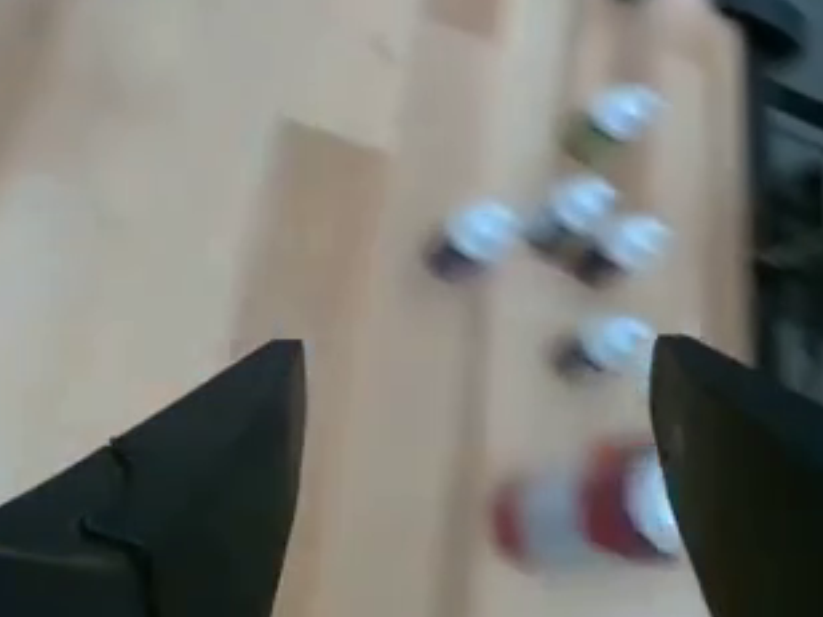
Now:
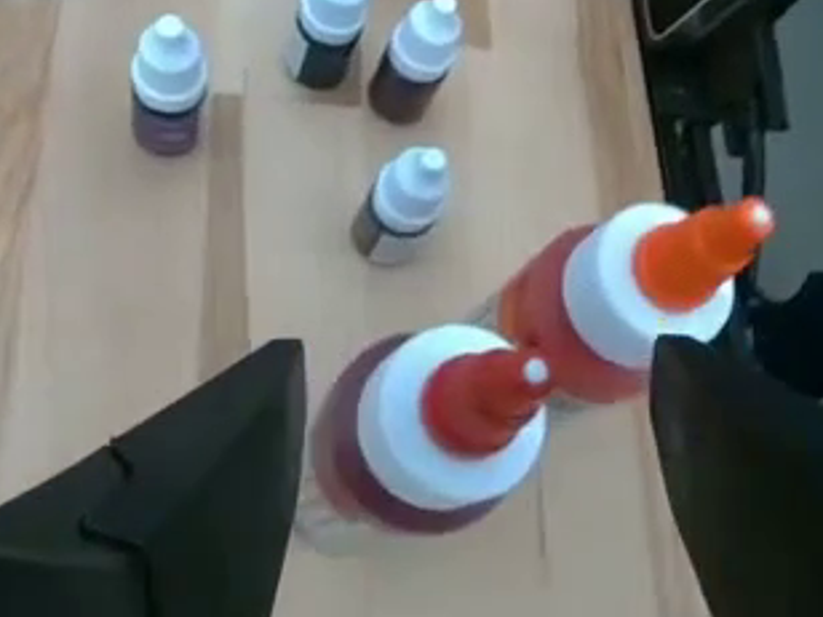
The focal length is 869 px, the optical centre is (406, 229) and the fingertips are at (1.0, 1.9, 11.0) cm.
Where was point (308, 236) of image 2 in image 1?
[529, 357]
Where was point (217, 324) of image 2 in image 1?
[469, 424]
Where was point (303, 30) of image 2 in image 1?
[552, 218]
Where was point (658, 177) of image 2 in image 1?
[754, 355]
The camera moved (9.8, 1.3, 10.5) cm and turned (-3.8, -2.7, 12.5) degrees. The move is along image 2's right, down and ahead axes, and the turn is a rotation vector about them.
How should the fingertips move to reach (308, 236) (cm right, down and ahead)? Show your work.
In image 1: (529, 357)
Lens distortion: small
Without the rotation = (529, 357) rotated by (3.8, 2.7, -12.5) degrees = (589, 266)
Disparity in x = 589 - 308 = 281 px
Pixels from centre = 589 - 406 = 183 px
Depth = (focal length · move right - pixels from centre · move ahead) / disparity = (869 · 9.8 - 183 · 10.5) / 281 = (8516.2 - 1921.5) / 281 = 6594.7 / 281 = 23.5 cm
Right of the camera = (x - centre x) · depth / focal length = (308 - 406) · 23.5 / 869 = -2.7 cm
Down from the camera = (y - centre y) · depth / focal length = (236 - 229) · 23.5 / 869 = 0.2 cm
From the fingertips = (right, down, depth) - fingertips = (-2.7, 0.2, 23.5) - (1.0, 1.9, 11.0) = (-3.7, -1.7, 12.5) cm
Between the fingers? no
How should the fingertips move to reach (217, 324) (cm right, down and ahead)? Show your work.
In image 1: (469, 424)
Lens distortion: small
Without the rotation = (469, 424) rotated by (3.8, 2.7, -12.5) degrees = (543, 343)
Disparity in x = 543 - 217 = 326 px
Pixels from centre = 543 - 406 = 137 px
Depth = (focal length · move right - pixels from centre · move ahead) / disparity = (869 · 9.8 - 137 · 10.5) / 326 = (8516.2 - 1438.5) / 326 = 7077.7 / 326 = 21.7 cm
Right of the camera = (x - centre x) · depth / focal length = (217 - 406) · 21.7 / 869 = -4.7 cm
Down from the camera = (y - centre y) · depth / focal length = (324 - 229) · 21.7 / 869 = 2.4 cm
From the fingertips = (right, down, depth) - fingertips = (-4.7, 2.4, 21.7) - (1.0, 1.9, 11.0) = (-5.7, 0.5, 10.7) cm
Between the fingers? no
